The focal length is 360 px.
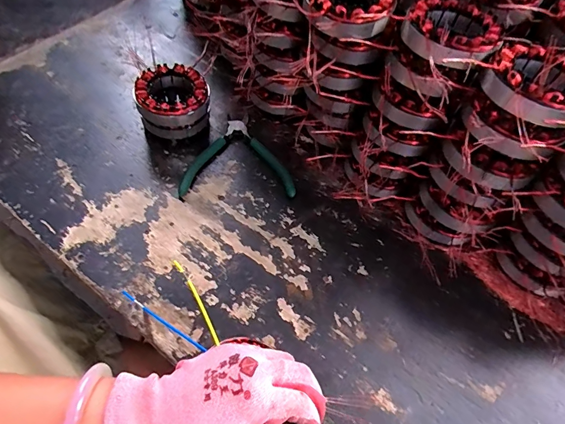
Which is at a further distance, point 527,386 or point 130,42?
point 130,42

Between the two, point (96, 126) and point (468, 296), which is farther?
point (96, 126)

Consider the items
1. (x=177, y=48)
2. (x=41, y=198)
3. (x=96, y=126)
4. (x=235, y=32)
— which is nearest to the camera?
(x=41, y=198)

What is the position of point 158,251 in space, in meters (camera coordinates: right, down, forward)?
(-0.134, 0.043, 0.383)

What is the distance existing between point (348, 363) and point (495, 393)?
0.14 meters

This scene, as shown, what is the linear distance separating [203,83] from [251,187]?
140 millimetres

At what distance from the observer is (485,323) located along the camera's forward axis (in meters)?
0.38

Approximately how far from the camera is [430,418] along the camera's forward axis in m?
0.33

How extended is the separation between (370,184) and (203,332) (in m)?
0.25

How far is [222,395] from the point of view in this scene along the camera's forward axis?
235mm

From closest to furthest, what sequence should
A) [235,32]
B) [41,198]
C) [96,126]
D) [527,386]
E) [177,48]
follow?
[527,386], [41,198], [96,126], [235,32], [177,48]

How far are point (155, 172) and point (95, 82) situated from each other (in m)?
0.19

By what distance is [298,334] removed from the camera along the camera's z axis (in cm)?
35.1

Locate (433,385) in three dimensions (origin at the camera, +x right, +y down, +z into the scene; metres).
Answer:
(0.142, 0.165, 0.342)

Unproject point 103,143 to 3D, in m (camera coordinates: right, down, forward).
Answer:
(-0.227, -0.086, 0.451)

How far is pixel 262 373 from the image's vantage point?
0.813 feet

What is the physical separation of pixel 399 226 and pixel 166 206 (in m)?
0.28

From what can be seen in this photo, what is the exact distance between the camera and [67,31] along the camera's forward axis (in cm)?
54.7

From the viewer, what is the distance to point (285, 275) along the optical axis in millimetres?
385

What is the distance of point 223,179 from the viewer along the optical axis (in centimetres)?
44.7

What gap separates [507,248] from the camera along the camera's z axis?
1.311 ft

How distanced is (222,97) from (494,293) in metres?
0.43

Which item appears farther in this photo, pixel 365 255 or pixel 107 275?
pixel 365 255
